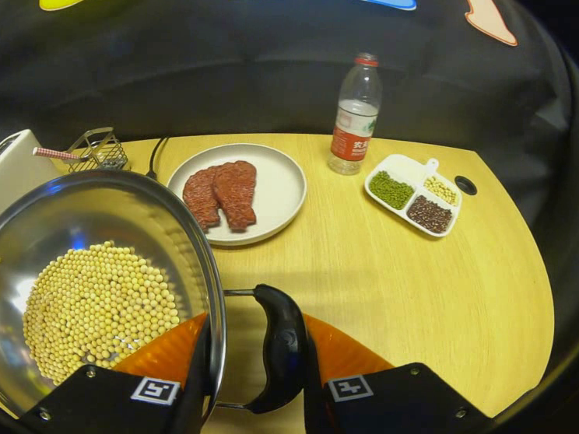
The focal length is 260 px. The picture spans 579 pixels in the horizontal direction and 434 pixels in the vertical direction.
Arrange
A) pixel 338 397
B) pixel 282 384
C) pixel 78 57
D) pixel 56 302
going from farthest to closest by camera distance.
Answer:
pixel 78 57 > pixel 56 302 > pixel 282 384 > pixel 338 397

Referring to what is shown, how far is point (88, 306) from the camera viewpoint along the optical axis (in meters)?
0.157

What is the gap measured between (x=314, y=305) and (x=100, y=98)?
559mm

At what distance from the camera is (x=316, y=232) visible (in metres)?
0.336

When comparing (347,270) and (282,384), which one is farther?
(347,270)

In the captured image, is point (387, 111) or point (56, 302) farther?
point (387, 111)

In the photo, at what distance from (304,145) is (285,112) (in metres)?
0.085

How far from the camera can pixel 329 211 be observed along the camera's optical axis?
0.361 meters

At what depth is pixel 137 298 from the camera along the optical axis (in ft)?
0.569

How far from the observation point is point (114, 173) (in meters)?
0.166

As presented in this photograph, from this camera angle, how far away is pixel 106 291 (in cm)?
17.1

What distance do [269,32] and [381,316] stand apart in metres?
0.502

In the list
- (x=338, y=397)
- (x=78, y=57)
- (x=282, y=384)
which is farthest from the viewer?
(x=78, y=57)

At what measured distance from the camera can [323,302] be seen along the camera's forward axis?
0.886 ft

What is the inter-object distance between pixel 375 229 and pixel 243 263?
0.190 meters

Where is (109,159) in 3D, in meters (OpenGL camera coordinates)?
(-0.331, 0.126, -0.367)

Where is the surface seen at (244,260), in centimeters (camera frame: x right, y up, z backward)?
(-5.5, -6.1, -30.3)

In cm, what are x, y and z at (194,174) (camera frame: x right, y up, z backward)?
(-14.5, 7.6, -36.3)

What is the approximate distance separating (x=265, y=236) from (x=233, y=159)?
0.610ft

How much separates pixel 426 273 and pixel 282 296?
256 millimetres

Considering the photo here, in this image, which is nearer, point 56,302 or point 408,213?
point 56,302

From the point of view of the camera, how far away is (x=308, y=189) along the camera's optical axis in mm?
391

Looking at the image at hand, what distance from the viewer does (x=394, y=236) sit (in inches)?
13.21
